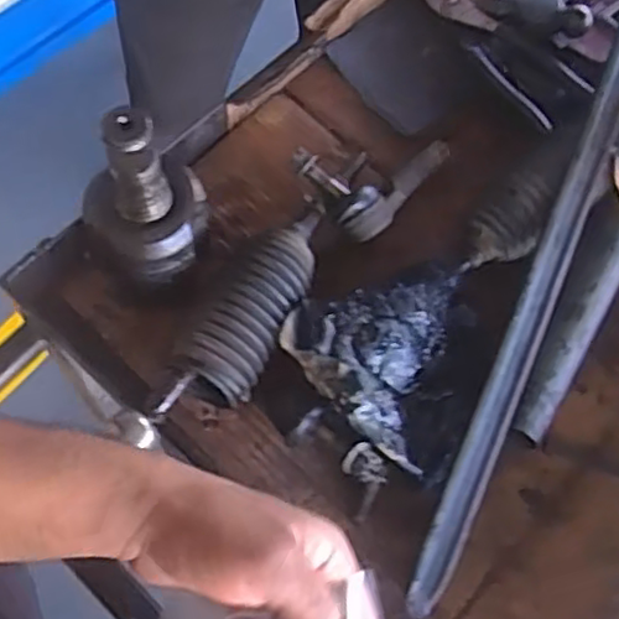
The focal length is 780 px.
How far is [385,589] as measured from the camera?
51.7 centimetres

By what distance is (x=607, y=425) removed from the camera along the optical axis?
572mm

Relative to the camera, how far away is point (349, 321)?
21.49 inches

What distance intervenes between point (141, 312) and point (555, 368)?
298 mm

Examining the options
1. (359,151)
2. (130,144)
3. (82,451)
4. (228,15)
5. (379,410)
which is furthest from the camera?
(228,15)

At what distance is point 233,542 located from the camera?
0.32 meters

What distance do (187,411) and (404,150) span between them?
280mm

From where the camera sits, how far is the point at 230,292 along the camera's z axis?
0.53 meters

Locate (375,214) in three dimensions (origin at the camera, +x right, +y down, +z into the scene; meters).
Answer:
(0.050, -0.071, 0.590)

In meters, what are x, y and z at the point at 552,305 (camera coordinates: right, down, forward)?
(0.171, -0.003, 0.559)

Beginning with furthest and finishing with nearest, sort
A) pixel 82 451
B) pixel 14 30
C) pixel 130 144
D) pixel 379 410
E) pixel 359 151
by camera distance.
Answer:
pixel 14 30, pixel 359 151, pixel 379 410, pixel 130 144, pixel 82 451

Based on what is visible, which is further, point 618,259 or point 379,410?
point 618,259

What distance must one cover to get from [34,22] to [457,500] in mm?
1226

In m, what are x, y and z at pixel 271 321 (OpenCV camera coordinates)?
(-0.026, 0.008, 0.535)

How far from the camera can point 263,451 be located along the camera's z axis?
547mm

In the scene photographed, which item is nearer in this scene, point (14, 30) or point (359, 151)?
point (359, 151)

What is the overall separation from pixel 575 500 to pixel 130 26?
698 millimetres

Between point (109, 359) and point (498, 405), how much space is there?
0.28m

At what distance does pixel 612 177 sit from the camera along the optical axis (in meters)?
0.60

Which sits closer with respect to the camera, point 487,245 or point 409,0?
point 487,245

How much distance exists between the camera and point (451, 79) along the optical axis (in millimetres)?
693

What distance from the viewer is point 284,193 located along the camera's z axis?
0.62m

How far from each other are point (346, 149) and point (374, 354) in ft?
0.64
